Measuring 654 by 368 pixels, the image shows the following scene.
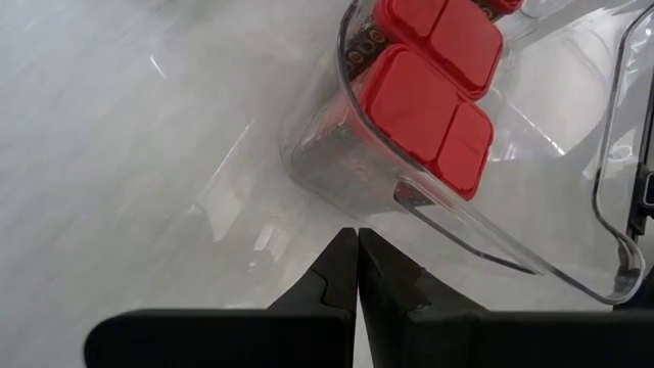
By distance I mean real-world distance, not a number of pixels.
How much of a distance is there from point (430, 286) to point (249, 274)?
0.442 feet

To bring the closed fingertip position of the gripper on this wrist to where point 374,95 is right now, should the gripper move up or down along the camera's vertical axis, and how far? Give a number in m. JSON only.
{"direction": "up", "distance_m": 0.052}

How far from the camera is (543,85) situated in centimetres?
31.7

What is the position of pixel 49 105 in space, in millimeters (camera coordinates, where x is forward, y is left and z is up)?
(154, 132, 38)

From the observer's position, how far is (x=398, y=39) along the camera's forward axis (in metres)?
0.133

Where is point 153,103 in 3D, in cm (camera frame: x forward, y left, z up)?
(17.3, 9.2, 4.4)

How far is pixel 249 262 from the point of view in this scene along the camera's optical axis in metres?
0.183

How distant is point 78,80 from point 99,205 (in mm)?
63

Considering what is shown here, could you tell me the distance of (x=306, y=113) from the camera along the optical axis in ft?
0.685

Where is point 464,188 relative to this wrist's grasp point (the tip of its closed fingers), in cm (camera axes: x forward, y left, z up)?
(1.9, -4.2, 1.8)

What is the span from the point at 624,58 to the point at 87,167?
54.2 cm

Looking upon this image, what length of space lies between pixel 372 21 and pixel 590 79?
0.348 meters

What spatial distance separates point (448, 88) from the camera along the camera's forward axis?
0.134 meters

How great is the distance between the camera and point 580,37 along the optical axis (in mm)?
357

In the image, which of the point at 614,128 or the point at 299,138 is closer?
the point at 299,138

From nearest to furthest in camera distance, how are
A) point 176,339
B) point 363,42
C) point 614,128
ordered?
point 176,339
point 363,42
point 614,128

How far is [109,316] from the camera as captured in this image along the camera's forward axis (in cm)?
15.4

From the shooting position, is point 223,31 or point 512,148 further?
point 512,148

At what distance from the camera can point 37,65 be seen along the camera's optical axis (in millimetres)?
155

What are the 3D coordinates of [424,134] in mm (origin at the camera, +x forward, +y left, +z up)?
(123, -36, 20)

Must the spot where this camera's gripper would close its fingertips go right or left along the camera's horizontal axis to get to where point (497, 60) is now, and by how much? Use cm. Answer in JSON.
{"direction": "right", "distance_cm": 6.8}

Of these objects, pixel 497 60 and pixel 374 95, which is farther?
pixel 497 60

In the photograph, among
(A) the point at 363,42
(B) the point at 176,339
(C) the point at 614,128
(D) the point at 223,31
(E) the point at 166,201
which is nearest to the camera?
(B) the point at 176,339

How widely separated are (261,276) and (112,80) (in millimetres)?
128

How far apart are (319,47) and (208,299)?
16.7 centimetres

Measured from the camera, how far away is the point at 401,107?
12.1 cm

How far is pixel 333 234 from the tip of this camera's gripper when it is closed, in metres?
0.096
